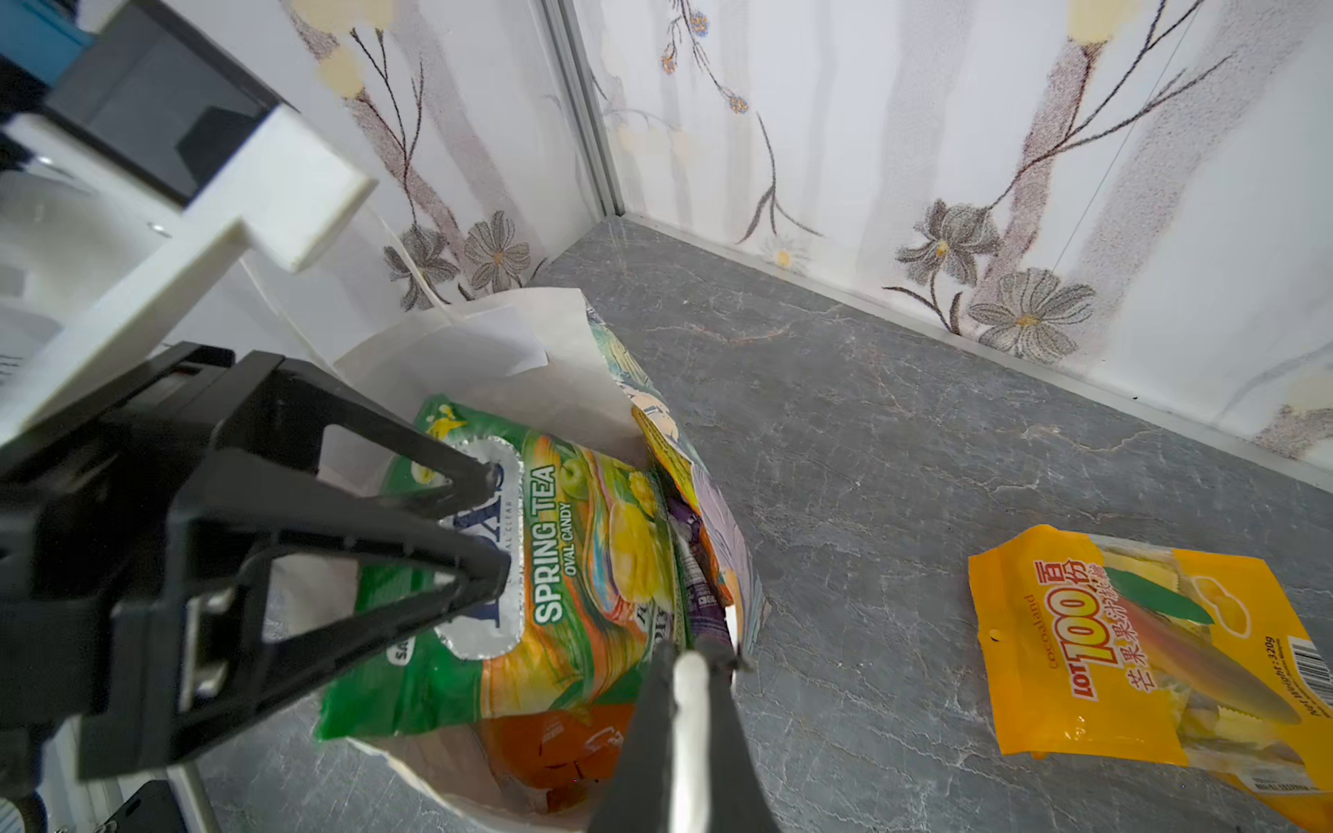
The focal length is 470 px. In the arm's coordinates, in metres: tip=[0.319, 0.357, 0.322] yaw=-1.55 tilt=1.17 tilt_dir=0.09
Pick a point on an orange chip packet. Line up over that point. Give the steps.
Orange chip packet: at (1150, 652)
Where the gripper would land: (751, 774)
Gap right in the picture ≈ 0.233 m
Gap up in the picture ≈ 0.044 m
Picture right, in the arm's axes = (cos(yaw), sin(yaw)) = (cos(-1.55), sin(-1.55)) = (0.021, -1.000)
Picture up, in the arm's axes = (-sin(yaw), cos(yaw)) = (1.000, 0.021)
Move = gap right × picture right + gap up × picture up = 0.233 × (0.021, -1.000) + 0.044 × (1.000, 0.021) = (0.049, -0.232) m
New position = tip + move = (0.319, 0.357) + (0.049, -0.232) = (0.368, 0.125) m
Length of the move = √(0.049² + (-0.232)²) = 0.237 m
Lined up to begin with (within 0.02 m)? 0.237 ≥ 0.02, so no
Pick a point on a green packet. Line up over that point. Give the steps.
Green packet: at (557, 646)
Where the gripper would land: (751, 774)
Gap right in the picture ≈ -0.062 m
Gap up in the picture ≈ 0.027 m
Picture right, in the arm's axes = (cos(yaw), sin(yaw)) = (cos(-1.55), sin(-1.55)) = (0.021, -1.000)
Picture up, in the arm's axes = (-sin(yaw), cos(yaw)) = (1.000, 0.021)
Move = gap right × picture right + gap up × picture up = -0.062 × (0.021, -1.000) + 0.027 × (1.000, 0.021) = (0.026, 0.063) m
New position = tip + move = (0.319, 0.357) + (0.026, 0.063) = (0.345, 0.420) m
Length of the move = √(0.026² + 0.063²) = 0.068 m
Lined up to begin with (within 0.02 m)? 0.068 ≥ 0.02, so no
